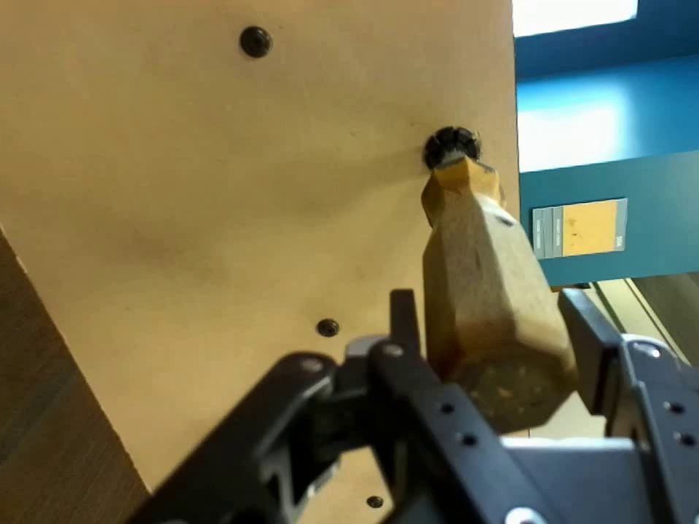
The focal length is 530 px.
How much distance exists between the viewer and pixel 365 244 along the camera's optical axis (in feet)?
1.012

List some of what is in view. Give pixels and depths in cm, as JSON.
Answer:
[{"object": "black bearing", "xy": [453, 143], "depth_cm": 26.7}]

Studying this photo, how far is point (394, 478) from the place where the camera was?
0.363 feet

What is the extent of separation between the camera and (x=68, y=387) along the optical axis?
0.375 m

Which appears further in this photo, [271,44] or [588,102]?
[588,102]

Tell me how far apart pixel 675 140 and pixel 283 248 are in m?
2.220

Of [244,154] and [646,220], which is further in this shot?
[646,220]

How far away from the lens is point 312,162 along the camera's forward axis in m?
0.287

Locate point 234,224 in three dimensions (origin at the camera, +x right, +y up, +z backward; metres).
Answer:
(-0.065, 0.021, -0.311)

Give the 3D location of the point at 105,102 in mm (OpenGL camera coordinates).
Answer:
(-123, 81, -282)

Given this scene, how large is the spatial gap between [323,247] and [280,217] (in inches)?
1.16

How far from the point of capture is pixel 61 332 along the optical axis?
14.51 inches

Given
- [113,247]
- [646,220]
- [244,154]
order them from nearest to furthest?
[244,154]
[113,247]
[646,220]

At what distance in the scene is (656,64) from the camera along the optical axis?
3.287 metres

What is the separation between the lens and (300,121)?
0.276 m

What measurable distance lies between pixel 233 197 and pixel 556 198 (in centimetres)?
204.3

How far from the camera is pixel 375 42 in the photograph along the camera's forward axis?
9.96 inches

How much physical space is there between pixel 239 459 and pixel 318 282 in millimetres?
235
